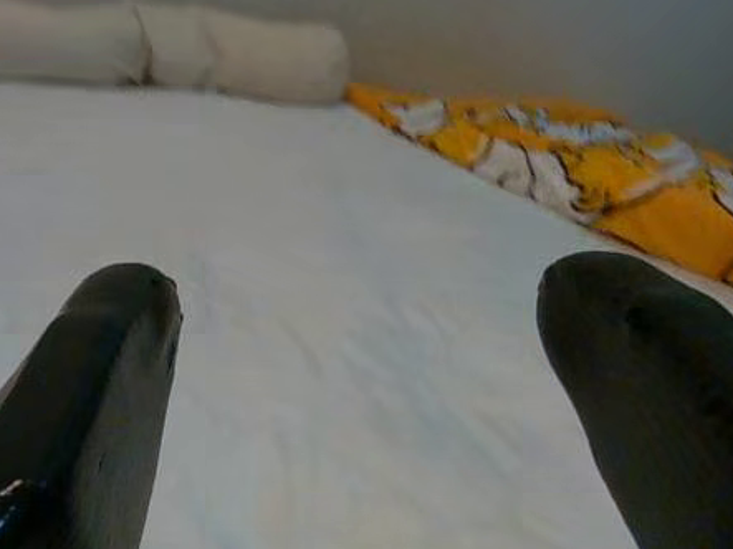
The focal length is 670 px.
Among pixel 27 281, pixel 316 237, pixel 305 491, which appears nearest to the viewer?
pixel 305 491

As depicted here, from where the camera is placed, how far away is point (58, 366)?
6.7 centimetres

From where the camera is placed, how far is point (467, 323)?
0.54 meters

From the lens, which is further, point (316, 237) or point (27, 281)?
point (316, 237)

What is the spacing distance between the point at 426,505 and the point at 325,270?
26.8cm

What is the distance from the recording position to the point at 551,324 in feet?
0.34

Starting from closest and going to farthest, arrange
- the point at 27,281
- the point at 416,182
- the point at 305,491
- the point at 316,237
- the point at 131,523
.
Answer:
the point at 131,523, the point at 305,491, the point at 27,281, the point at 316,237, the point at 416,182

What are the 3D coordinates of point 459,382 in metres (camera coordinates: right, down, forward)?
(0.062, 0.073, 0.465)

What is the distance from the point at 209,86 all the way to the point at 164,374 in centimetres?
109.7

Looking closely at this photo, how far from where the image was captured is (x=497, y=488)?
0.38 m

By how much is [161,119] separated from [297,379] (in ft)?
1.99

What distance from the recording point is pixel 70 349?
0.07m

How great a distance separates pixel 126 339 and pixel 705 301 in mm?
68

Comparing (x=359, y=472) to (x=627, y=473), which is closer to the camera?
(x=627, y=473)

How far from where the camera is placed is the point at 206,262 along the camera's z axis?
559mm

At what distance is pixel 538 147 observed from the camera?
0.92 metres

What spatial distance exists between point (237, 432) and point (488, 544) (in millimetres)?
143

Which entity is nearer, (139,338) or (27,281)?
(139,338)

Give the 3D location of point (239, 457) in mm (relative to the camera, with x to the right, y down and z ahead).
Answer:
(-68, 97, 359)

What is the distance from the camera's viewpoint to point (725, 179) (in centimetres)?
105.9

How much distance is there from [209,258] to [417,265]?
19.1 cm

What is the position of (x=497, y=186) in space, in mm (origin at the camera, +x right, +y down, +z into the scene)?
(171, -117, 904)

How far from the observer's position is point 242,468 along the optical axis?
0.35 metres
